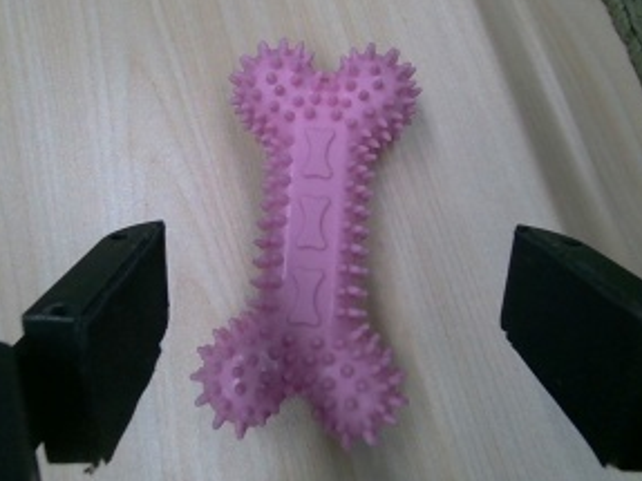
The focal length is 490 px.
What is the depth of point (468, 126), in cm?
16.8
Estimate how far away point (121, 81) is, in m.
0.180
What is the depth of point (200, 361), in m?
0.158
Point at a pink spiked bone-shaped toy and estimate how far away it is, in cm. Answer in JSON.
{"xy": [300, 347], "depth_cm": 13.0}
